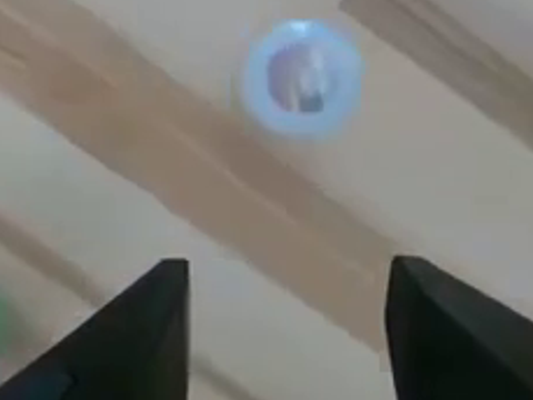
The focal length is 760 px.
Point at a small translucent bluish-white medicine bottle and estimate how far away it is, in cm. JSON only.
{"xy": [299, 77], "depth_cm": 26.5}
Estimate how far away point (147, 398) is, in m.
0.07
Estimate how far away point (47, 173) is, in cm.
26.7
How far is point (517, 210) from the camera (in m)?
0.27
